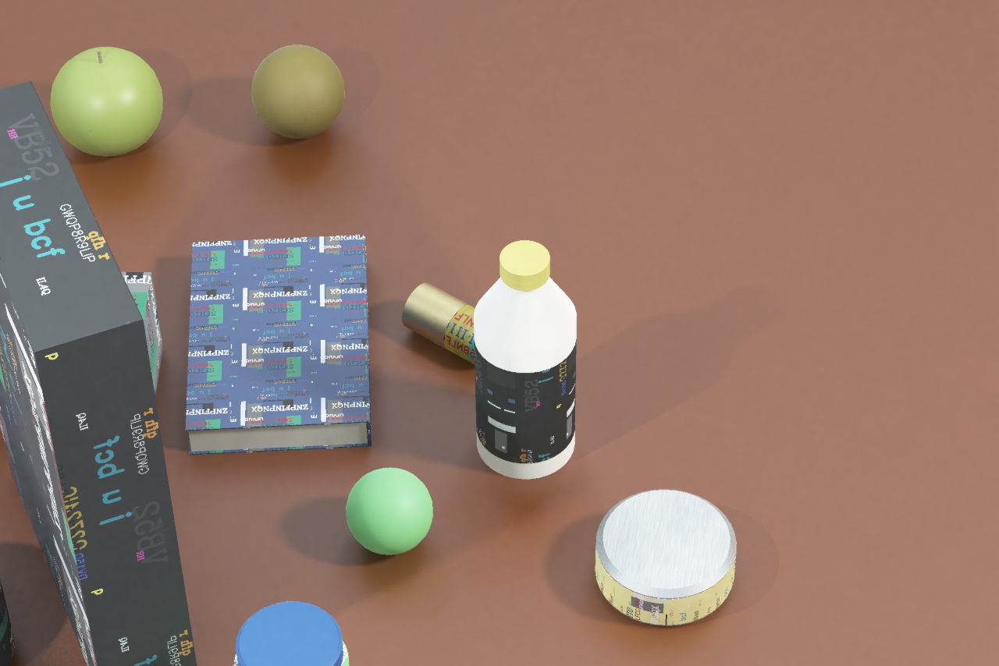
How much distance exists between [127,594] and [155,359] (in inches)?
10.76

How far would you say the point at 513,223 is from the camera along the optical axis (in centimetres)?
184.0

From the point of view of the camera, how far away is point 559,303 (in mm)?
1599

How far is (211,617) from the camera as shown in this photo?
1.604 meters

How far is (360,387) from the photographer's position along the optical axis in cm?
170.1

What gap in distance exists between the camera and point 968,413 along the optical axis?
1.712 metres

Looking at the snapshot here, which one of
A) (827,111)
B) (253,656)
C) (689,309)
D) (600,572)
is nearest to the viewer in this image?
(253,656)

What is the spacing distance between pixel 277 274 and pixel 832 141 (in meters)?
0.418

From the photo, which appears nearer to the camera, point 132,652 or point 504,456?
point 132,652

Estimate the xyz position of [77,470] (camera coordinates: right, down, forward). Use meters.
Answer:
(-0.224, 0.073, 1.403)

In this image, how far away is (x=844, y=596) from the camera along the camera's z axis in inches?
63.38

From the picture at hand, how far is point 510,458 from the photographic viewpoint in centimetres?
166.5

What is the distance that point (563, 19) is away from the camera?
1.993 metres

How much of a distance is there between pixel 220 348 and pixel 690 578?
35.9 cm

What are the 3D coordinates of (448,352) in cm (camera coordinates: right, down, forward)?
(-3.4, 1.3, 175.5)

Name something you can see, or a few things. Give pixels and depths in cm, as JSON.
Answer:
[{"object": "book", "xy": [279, 345], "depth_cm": 172.7}, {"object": "bottle", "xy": [525, 367], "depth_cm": 160.3}]

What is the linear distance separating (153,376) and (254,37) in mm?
364
